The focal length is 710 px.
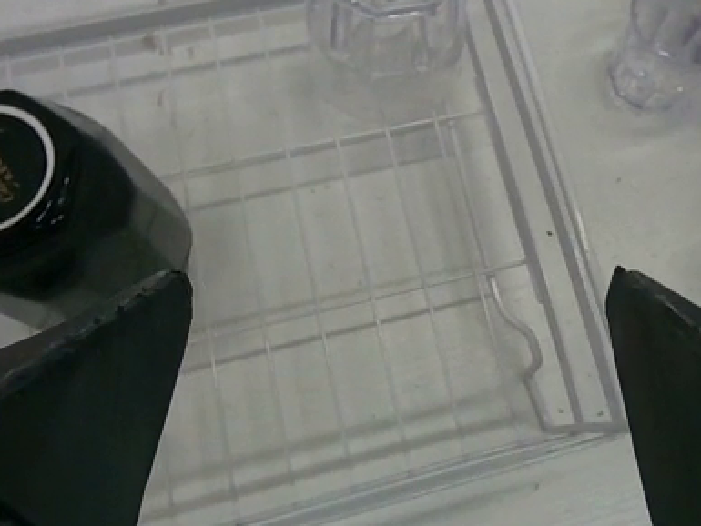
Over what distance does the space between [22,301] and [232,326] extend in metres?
0.136

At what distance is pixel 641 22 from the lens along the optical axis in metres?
0.383

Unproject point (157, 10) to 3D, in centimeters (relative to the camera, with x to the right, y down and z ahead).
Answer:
(-11.5, -15.2, 42.9)

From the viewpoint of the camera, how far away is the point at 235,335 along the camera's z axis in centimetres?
38.6

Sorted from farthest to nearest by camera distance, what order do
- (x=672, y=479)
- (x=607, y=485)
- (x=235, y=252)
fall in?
(x=235, y=252) → (x=607, y=485) → (x=672, y=479)

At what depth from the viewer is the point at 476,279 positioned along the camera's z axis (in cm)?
38.8

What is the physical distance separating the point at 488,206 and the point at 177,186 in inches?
6.88

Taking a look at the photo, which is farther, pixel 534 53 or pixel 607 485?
pixel 534 53

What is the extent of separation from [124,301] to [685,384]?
97 millimetres

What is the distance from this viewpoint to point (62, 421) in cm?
11.1

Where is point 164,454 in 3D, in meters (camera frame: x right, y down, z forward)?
(-0.091, 0.094, 0.374)

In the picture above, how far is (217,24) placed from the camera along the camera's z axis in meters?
0.431

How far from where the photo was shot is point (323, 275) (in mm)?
392

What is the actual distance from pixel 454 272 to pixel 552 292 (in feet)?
0.182

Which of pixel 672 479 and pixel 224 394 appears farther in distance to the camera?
pixel 224 394

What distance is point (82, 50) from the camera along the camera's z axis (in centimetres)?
43.0

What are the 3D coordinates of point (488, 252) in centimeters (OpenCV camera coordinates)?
(7.7, -0.6, 39.1)

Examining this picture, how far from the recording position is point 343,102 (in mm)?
417

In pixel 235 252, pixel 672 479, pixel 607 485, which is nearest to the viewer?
pixel 672 479

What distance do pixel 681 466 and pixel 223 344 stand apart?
1.001ft

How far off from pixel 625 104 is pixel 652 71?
0.039 metres

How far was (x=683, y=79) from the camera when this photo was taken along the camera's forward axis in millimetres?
356
